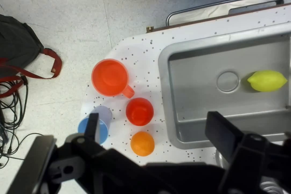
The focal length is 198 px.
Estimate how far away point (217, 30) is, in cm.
29.2
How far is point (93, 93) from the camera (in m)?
0.353
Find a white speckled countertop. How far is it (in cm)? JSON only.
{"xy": [147, 55], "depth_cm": 32.1}
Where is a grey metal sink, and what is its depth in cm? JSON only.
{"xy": [198, 94], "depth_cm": 37.7}
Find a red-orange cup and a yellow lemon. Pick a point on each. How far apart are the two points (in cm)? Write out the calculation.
Red-orange cup: at (110, 77), depth ≈ 33.6 cm
Yellow lemon: at (267, 81), depth ≈ 32.1 cm
Gap across the image ≈ 25.7 cm
Depth gap = 33.6 - 32.1 = 1.5 cm
Distance = √(gap across the image² + depth gap²) = √(25.7² + 1.5²) = 25.7 cm
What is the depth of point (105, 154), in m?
0.093
